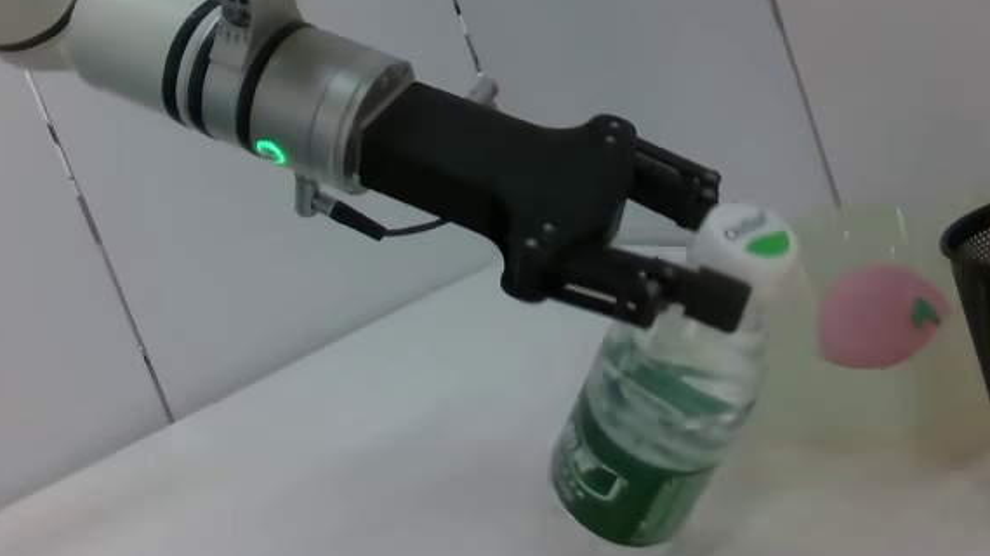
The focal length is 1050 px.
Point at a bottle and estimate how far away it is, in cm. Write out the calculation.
Pixel: (666, 403)
Opposite edges: (609, 335), (746, 417)
Size in the image = sqrt((746 - 609)^2 + (417 - 335)^2) = 160 px
Real size ≈ 5.8 cm
Distance from the camera = focal length * real size / size in the image = 1050 * 5.8 / 160 = 38.1 cm
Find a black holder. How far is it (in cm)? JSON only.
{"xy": [966, 242], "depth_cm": 40.2}
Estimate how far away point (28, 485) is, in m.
0.88
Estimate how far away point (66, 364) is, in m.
0.90
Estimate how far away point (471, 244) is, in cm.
107.0
